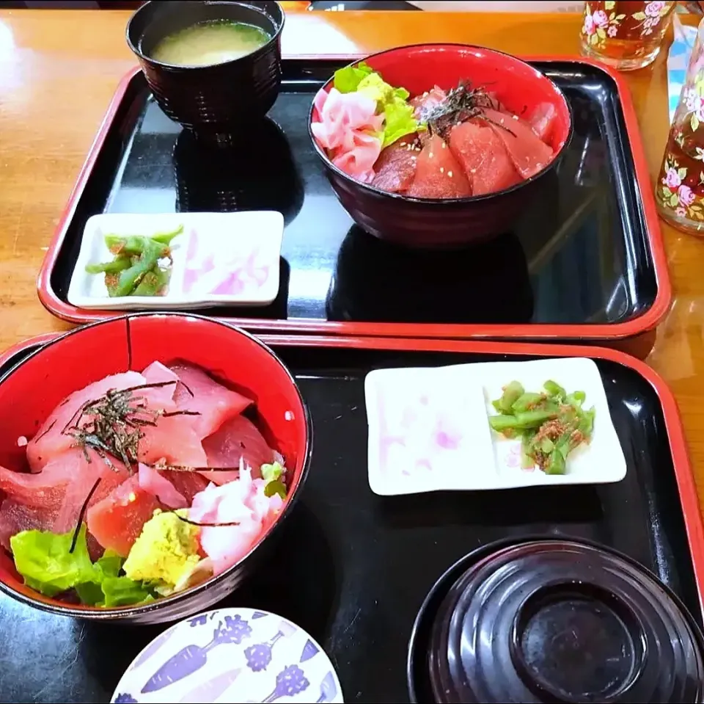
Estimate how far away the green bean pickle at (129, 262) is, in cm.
53.2
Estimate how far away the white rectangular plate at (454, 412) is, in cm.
44.1
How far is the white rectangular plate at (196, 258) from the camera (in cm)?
53.8
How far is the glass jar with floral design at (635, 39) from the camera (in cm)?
67.7
